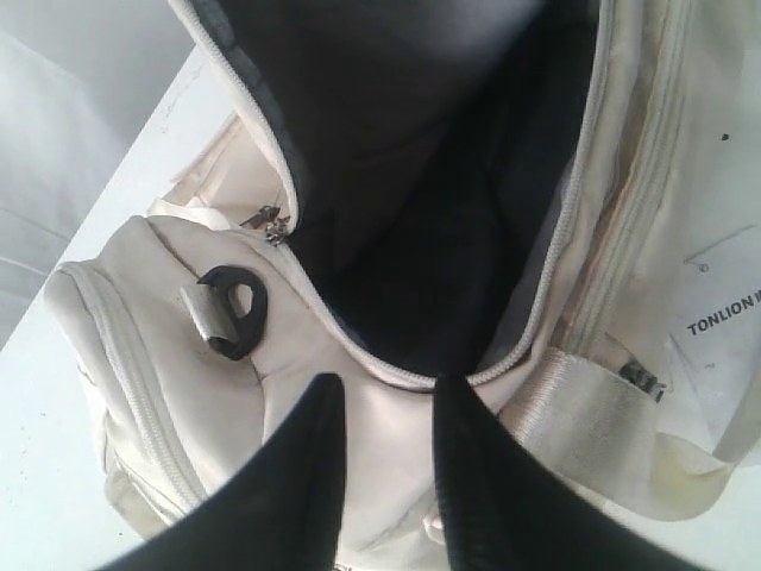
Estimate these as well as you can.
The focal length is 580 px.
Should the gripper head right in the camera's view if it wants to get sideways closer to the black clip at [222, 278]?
No.
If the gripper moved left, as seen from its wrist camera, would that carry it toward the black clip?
Yes.
